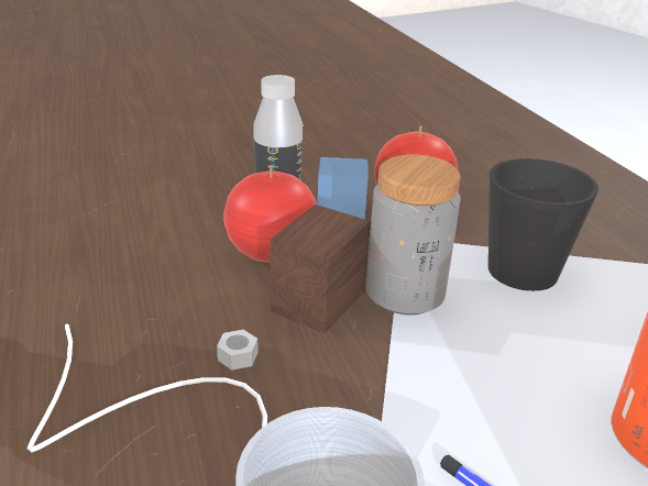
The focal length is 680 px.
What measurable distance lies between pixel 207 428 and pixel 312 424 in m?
0.132

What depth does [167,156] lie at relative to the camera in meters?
0.779

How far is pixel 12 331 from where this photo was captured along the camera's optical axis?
0.502 metres

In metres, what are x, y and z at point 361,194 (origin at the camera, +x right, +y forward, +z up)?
(0.035, 0.643, 0.046)

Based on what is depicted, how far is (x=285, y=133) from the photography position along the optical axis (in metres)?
0.604

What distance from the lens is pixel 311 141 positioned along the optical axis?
831mm

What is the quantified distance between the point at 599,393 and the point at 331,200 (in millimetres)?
291

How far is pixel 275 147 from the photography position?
0.609 meters

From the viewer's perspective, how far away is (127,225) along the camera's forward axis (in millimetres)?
641

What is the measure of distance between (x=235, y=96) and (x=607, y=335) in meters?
0.624

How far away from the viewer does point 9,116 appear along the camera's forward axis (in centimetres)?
87.2

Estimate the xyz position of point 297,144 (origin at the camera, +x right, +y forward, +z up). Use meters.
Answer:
(-0.024, 0.618, 0.090)

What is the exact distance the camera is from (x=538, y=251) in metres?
0.541

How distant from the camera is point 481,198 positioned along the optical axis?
0.714 metres

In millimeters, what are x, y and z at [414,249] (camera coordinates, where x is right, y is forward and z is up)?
(65, 495, -4)
